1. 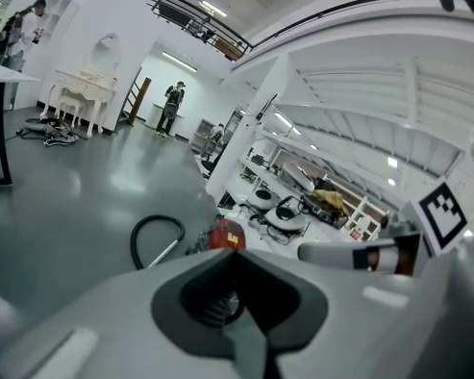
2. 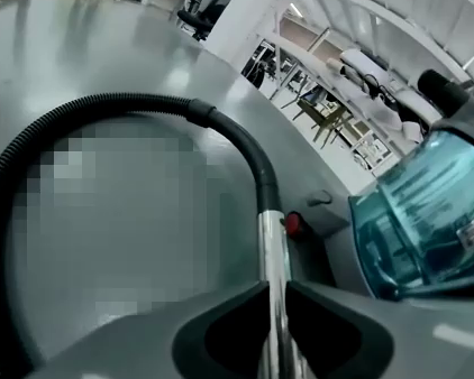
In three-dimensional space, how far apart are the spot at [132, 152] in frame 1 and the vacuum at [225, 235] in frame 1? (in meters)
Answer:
2.07
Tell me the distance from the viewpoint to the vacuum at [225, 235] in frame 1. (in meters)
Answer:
0.80
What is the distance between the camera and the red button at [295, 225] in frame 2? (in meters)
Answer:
0.26
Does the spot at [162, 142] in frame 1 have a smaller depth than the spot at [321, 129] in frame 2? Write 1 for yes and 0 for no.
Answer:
0
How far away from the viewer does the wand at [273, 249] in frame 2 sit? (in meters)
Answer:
0.14
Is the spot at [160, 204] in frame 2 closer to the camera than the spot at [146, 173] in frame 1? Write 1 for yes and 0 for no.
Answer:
1
